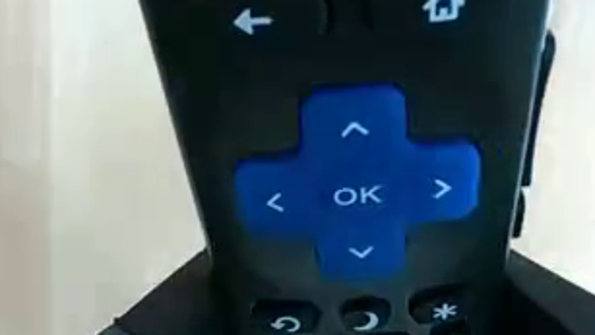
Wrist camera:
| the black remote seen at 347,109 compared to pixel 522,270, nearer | the black remote seen at 347,109 |
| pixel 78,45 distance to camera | 17.0 cm |
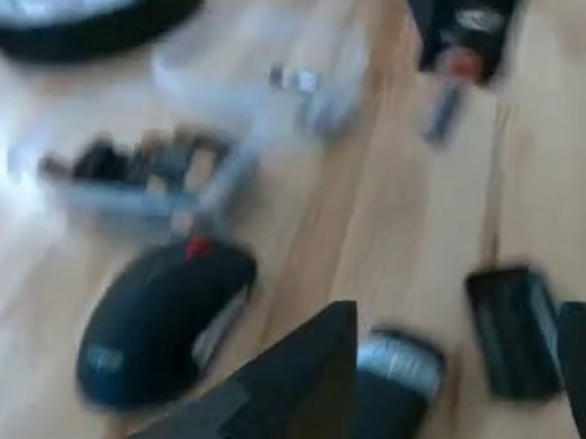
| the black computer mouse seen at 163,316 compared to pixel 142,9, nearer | the black computer mouse seen at 163,316 |
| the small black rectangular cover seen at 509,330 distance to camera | 25.9 cm |
